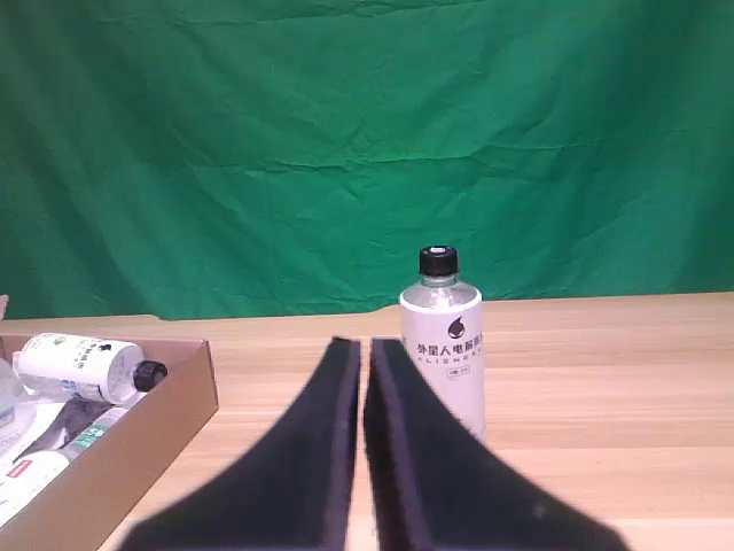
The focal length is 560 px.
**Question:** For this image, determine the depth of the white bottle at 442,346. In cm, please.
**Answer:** Its depth is about 43.4 cm.

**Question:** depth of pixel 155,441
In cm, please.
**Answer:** Roughly 49.6 cm from the viewpoint.

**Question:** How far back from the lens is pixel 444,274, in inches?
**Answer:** Looks like 17.1 in.

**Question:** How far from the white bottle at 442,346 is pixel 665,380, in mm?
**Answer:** approx 297 mm

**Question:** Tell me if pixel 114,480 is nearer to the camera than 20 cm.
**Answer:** No

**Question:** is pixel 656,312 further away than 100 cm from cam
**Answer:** No

